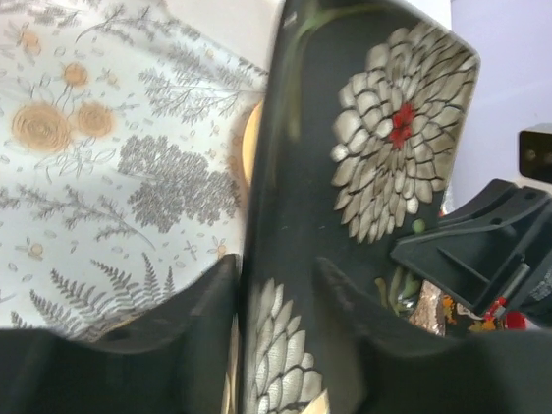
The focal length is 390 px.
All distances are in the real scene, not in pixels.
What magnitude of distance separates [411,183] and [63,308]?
0.268 metres

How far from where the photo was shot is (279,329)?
167 millimetres

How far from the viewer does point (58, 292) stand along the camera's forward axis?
28.7 cm

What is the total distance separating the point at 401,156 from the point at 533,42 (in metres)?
0.690

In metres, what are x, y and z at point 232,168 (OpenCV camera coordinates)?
(-0.046, -0.040, 0.413)

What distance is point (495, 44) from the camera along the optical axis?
76.8 cm

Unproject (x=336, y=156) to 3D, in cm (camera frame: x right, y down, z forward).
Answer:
(2.9, -2.4, 18.7)

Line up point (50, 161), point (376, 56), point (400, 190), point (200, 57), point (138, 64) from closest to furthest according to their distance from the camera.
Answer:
1. point (376, 56)
2. point (400, 190)
3. point (50, 161)
4. point (138, 64)
5. point (200, 57)

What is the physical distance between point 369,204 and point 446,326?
1.740ft

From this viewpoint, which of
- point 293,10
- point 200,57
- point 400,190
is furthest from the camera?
point 200,57

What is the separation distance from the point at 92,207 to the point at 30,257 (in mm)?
58

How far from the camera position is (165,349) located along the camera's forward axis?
0.060 m

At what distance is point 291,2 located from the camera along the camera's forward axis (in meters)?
0.124

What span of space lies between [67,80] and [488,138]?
75.3 centimetres

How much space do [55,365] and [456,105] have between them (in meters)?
0.258

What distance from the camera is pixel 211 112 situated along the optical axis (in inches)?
15.96

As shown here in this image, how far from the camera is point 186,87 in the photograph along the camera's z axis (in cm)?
38.9

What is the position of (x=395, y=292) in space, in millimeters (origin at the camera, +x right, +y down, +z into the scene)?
(85, 61, 273)

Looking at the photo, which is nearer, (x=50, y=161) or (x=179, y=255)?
(x=50, y=161)

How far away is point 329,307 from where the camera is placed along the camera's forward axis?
0.331ft

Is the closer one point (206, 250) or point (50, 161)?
point (50, 161)

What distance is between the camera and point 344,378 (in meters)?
0.077

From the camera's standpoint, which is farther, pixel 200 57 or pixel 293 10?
pixel 200 57
